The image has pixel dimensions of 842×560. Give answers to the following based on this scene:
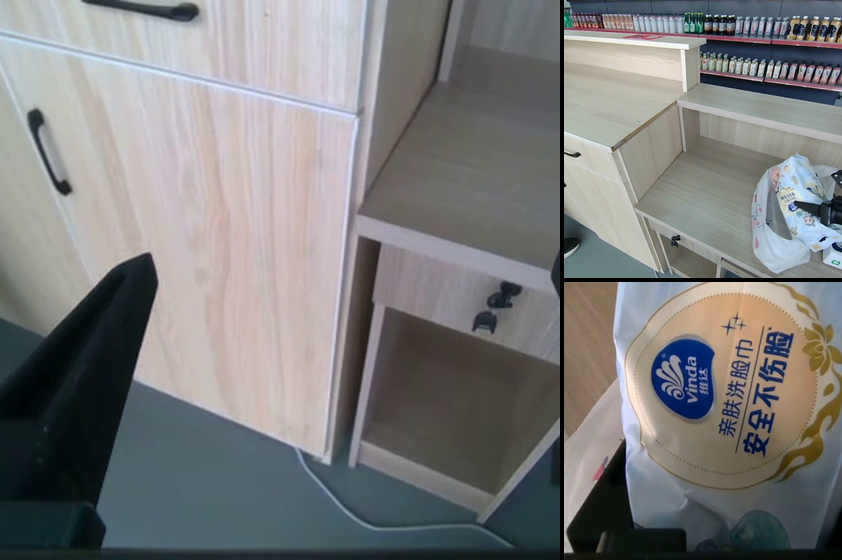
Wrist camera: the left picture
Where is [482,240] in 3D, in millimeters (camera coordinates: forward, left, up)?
(516, -205, 40)

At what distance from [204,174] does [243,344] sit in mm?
324

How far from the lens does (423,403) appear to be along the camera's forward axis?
101.0cm

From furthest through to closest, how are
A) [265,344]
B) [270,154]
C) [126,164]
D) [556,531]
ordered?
1. [556,531]
2. [265,344]
3. [126,164]
4. [270,154]

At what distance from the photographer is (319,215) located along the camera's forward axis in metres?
0.579

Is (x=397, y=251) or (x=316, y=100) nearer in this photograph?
(x=316, y=100)

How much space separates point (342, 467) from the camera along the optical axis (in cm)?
106.9

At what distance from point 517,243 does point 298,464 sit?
736mm

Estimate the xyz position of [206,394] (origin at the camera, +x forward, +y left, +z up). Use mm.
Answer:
(1062, 152, -235)

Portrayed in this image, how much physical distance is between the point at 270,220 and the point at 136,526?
0.732 m

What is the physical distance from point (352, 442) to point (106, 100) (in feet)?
2.367

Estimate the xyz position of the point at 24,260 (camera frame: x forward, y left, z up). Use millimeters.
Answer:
(1029, 500, 37)

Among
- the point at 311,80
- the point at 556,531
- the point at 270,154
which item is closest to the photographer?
the point at 311,80

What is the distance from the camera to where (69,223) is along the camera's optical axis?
2.774 feet

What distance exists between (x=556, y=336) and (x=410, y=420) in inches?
19.31

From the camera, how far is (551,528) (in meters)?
0.980

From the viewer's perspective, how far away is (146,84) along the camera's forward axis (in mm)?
567

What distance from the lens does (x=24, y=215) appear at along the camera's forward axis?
90.2 centimetres

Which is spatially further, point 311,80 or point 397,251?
point 397,251

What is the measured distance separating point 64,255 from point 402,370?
0.686 meters

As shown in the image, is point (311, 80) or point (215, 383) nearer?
point (311, 80)

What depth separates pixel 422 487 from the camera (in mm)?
1013

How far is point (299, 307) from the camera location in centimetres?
71.0
